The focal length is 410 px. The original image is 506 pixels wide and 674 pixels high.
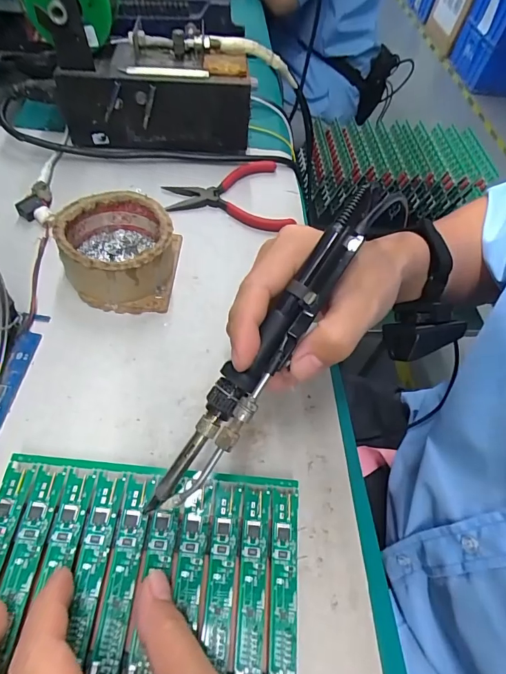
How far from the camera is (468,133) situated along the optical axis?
2.706ft

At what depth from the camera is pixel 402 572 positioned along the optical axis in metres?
0.37

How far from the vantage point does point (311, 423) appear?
28.5cm

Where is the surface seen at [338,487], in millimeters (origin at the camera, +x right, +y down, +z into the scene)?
(55, 97, 262)

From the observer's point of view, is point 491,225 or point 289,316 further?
point 491,225

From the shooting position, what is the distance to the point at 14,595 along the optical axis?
0.20 metres

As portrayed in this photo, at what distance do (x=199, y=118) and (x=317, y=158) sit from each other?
39.5cm

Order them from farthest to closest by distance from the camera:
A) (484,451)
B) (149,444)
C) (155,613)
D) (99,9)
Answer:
(99,9), (484,451), (149,444), (155,613)

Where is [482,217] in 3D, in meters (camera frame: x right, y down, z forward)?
(0.206, -0.107, 0.366)

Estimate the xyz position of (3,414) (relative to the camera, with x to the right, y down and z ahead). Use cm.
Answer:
(-15.8, 4.9, 25.9)

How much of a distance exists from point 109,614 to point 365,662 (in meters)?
0.13

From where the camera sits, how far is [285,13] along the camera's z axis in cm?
73.1

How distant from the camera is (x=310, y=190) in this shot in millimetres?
743

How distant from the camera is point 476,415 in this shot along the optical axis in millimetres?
300

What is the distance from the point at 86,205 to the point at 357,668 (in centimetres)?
34.6

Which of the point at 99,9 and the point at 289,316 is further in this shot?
the point at 99,9

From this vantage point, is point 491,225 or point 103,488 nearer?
point 103,488

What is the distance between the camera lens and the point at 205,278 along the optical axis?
1.132 ft

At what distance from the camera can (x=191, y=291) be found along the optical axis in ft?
1.11

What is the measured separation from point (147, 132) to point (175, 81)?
0.06 meters

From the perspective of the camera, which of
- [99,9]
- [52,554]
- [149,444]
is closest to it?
[52,554]

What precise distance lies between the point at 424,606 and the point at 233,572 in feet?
0.77

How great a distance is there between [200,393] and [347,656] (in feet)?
0.56
